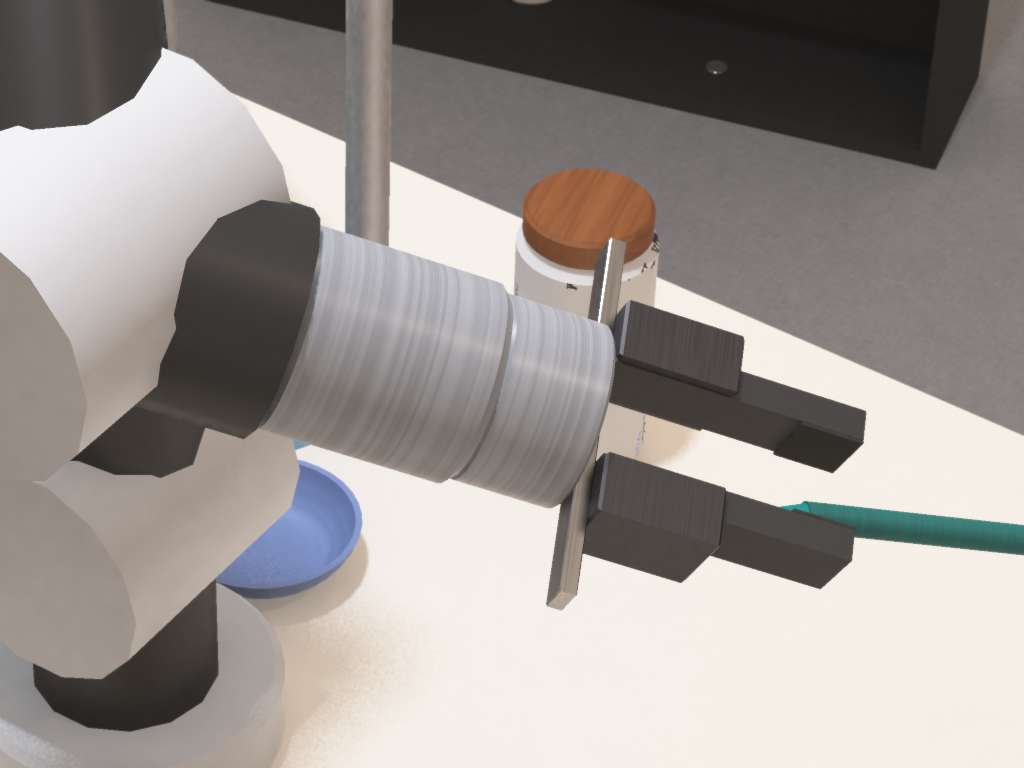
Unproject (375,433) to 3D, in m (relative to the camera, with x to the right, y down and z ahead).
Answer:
(-0.042, 0.015, 1.094)

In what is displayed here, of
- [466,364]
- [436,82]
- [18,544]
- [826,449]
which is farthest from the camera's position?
[436,82]

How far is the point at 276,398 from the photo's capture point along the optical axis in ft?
3.563

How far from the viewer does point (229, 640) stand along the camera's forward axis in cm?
144.4

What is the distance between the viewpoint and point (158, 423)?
4.313ft

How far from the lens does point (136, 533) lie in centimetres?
131.5

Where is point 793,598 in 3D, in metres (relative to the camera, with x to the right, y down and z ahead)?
(0.122, 0.093, 1.527)

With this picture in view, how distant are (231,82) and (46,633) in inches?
83.13

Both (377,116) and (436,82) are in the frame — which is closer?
(377,116)

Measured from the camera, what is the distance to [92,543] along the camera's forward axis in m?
1.307

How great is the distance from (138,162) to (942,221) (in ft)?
7.513

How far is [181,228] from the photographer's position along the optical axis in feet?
3.485

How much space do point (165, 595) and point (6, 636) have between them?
0.079 metres

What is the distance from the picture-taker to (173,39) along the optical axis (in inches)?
66.25

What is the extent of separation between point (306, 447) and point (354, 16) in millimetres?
229

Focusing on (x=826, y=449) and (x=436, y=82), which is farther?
(x=436, y=82)

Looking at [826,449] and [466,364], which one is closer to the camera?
[466,364]

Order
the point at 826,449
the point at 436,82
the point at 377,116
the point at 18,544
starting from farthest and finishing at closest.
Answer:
the point at 436,82 > the point at 377,116 > the point at 18,544 > the point at 826,449

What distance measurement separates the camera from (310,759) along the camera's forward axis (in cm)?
144.2

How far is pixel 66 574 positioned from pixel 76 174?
0.311 m

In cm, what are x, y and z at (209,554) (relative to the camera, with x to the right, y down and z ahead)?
(-11.6, 6.5, 134.9)

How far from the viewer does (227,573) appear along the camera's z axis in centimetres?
152.2

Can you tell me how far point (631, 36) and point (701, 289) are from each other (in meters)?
0.389
